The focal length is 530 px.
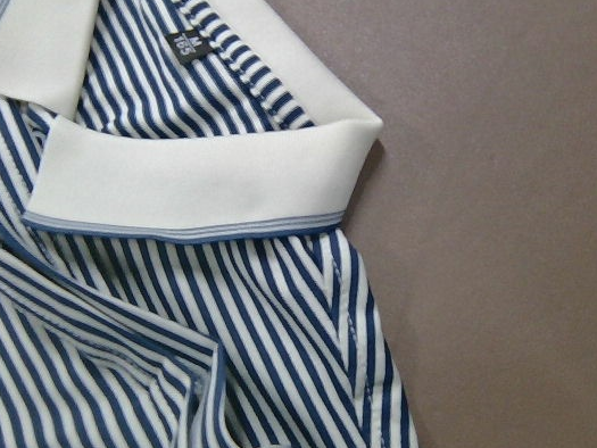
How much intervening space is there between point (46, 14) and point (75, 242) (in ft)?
0.326

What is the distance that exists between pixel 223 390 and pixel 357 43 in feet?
0.454

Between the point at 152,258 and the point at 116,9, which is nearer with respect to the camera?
the point at 152,258

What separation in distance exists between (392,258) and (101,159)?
0.114m

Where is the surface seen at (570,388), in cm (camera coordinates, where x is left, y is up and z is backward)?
(-8.7, -5.3, -16.6)

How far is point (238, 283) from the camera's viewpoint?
186 mm

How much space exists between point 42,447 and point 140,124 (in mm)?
120

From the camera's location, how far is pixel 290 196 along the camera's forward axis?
0.590ft

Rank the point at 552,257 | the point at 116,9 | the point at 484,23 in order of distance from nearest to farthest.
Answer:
the point at 552,257 < the point at 484,23 < the point at 116,9

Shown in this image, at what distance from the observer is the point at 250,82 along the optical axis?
0.644 ft

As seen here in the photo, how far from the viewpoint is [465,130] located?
0.192 m

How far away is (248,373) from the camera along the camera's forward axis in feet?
0.571

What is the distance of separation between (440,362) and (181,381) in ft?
0.286

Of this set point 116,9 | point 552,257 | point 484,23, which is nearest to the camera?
point 552,257

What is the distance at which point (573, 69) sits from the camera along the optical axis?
192mm

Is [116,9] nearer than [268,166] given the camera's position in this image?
No

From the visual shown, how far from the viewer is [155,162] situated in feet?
0.643

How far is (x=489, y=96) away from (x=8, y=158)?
18.3 centimetres

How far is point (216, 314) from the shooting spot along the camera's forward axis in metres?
0.181

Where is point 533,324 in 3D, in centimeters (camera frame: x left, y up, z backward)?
(-7.8, -3.3, -17.2)

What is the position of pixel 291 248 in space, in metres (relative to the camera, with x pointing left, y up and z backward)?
(0.002, -0.008, -0.177)

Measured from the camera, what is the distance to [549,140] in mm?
187

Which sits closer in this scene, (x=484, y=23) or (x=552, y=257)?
(x=552, y=257)
